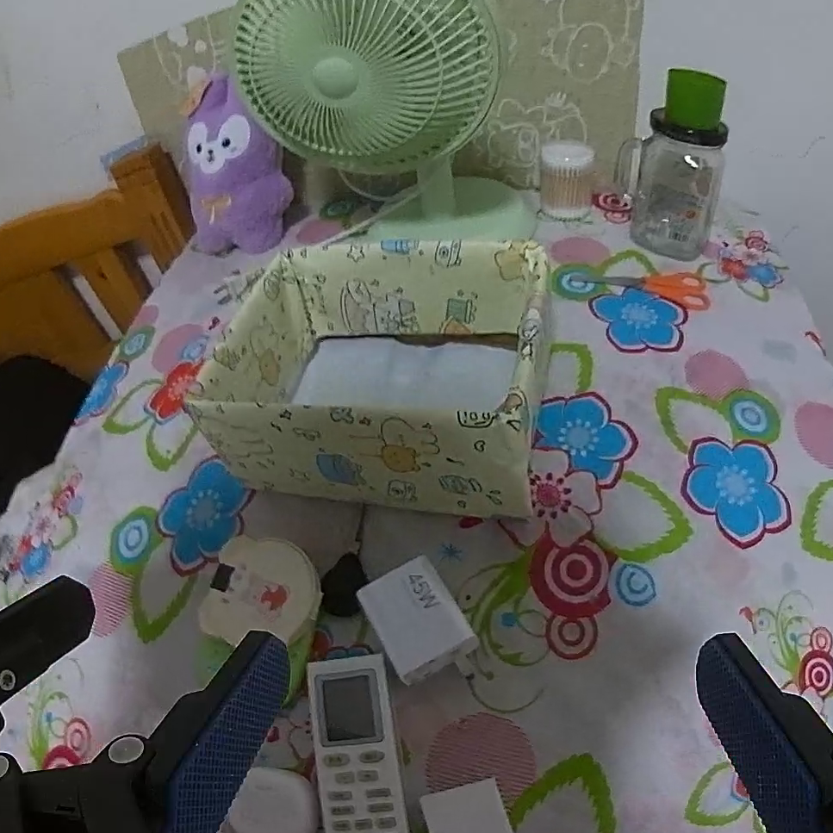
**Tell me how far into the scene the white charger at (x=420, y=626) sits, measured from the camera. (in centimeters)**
27.1

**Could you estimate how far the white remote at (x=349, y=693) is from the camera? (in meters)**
0.259

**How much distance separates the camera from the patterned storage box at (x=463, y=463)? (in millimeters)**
270

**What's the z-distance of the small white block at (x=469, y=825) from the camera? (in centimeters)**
21.8

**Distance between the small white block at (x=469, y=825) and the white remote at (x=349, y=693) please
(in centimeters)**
9.3

